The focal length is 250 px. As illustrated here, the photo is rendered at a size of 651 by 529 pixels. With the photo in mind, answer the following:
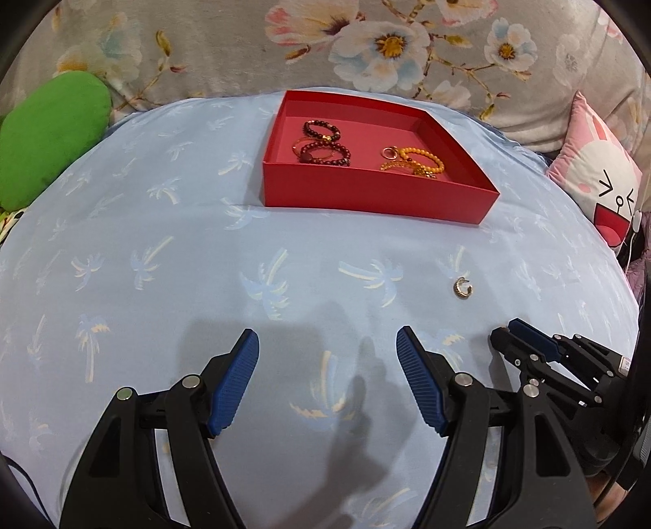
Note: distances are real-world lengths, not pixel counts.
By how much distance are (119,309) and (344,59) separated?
572 millimetres

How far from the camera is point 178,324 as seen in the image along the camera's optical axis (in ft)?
0.47

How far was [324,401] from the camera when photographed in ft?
0.43

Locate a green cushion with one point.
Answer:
[44,138]

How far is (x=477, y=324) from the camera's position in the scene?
17.0 cm

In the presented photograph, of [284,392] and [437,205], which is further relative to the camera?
[437,205]

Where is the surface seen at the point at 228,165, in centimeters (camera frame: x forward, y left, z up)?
(25.2, 11.0, 11.1)

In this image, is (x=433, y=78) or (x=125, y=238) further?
(x=433, y=78)

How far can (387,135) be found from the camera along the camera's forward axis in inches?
14.00

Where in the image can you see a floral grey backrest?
(325, 44)

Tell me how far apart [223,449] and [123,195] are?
0.28 m

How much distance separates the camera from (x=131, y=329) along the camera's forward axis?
133mm

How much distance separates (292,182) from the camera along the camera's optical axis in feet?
0.65

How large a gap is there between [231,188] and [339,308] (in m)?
0.16

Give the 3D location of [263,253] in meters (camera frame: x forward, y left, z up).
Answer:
(0.186, 0.048, 0.008)

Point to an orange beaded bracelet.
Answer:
(421, 158)

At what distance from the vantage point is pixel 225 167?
9.83 inches

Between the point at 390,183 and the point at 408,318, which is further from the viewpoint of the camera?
the point at 390,183

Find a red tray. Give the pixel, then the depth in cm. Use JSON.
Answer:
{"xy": [374, 202], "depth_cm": 21.9}

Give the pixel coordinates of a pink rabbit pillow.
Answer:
[598,183]

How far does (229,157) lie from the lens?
26.3 cm

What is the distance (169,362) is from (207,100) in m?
0.48
